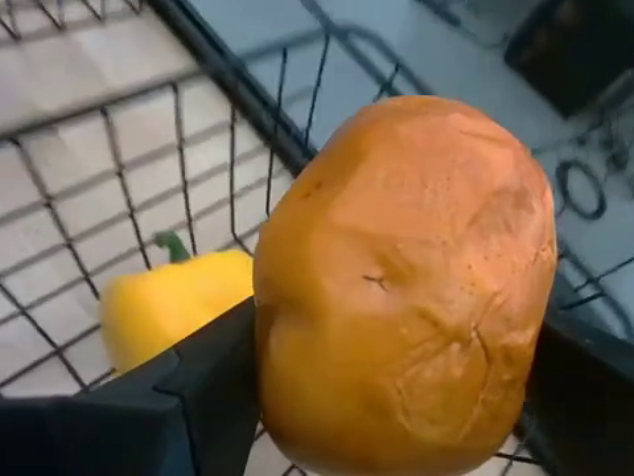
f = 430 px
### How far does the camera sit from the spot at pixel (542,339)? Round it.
8 cm

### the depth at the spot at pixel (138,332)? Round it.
18 cm

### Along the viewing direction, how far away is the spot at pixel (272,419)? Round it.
8 cm

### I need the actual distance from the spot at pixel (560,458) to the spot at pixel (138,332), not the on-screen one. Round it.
16 cm

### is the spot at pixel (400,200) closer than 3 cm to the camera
no

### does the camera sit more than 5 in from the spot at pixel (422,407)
no

